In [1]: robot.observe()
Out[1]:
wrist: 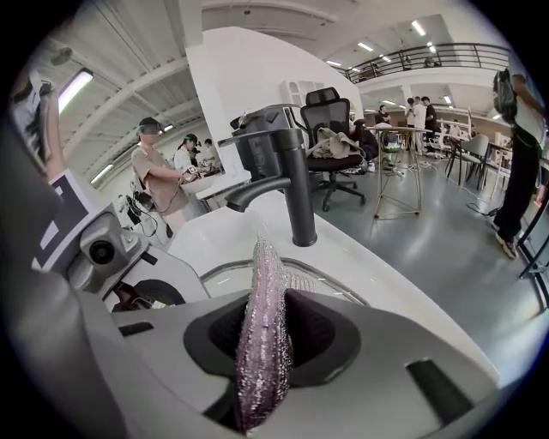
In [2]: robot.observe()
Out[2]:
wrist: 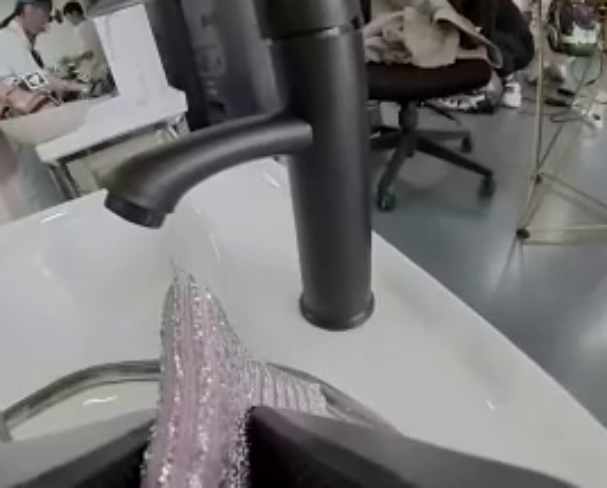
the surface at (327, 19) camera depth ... 11.6 centimeters.
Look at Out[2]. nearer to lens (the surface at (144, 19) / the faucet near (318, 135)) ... The faucet near (318, 135).
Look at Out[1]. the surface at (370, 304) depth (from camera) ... 10.8 centimeters.
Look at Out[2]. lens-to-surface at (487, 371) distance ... 15.9 centimeters.
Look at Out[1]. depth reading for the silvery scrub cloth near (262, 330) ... 6.1 centimeters.
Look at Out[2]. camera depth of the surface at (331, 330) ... 19.9 centimeters.
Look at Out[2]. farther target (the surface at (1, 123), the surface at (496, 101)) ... The surface at (496, 101).
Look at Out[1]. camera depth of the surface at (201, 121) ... 301.0 centimeters.
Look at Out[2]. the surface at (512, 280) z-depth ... 89.8 centimeters.
